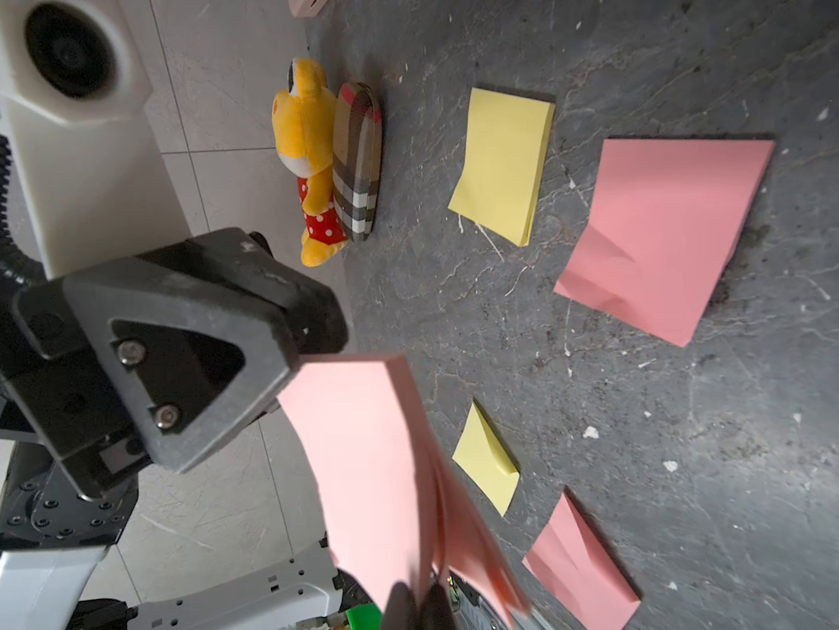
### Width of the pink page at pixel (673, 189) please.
74 mm

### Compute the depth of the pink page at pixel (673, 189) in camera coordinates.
185 mm

